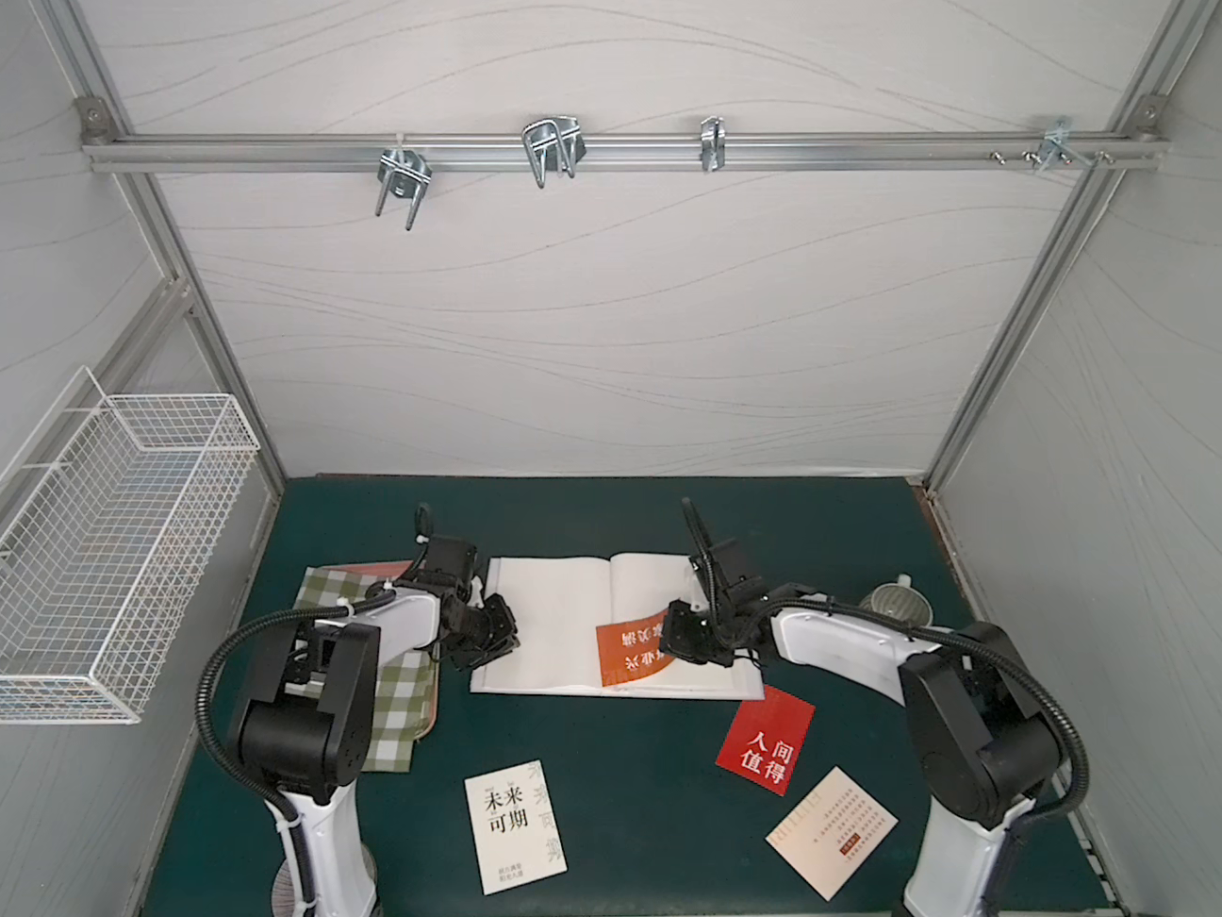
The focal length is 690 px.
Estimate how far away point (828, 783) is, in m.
0.89
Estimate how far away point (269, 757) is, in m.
0.53
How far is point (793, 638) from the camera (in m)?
0.67
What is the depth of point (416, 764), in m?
0.91
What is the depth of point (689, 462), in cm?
122.3
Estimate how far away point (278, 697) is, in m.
0.54
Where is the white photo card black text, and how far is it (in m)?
(518, 842), 0.844 m
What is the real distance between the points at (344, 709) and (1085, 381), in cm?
98.9
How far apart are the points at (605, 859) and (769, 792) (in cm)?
23.0
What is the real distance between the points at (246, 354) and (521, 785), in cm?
76.2
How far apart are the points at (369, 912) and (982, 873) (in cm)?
55.4
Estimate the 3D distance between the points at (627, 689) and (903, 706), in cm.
47.9
